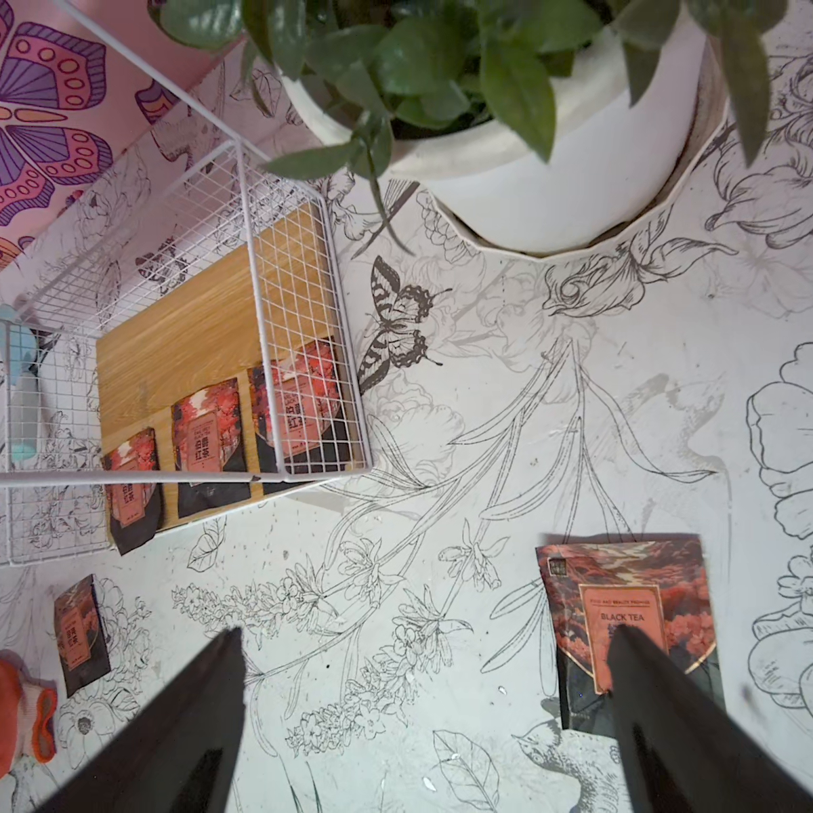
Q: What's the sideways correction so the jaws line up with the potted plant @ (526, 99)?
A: 18 millimetres right
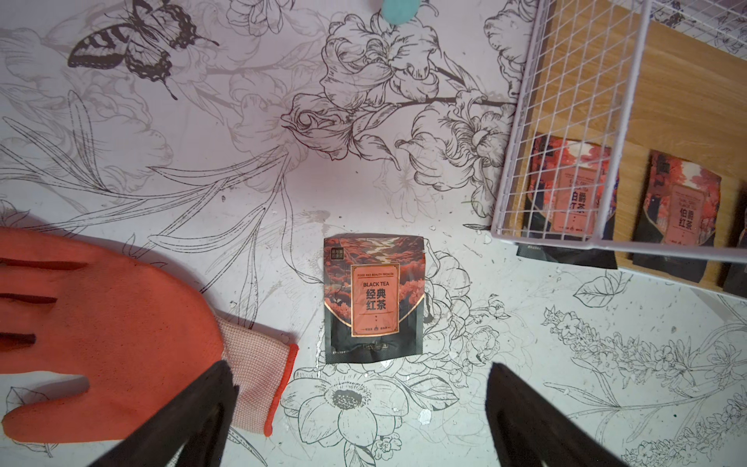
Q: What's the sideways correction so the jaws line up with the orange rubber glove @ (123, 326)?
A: 152 millimetres left
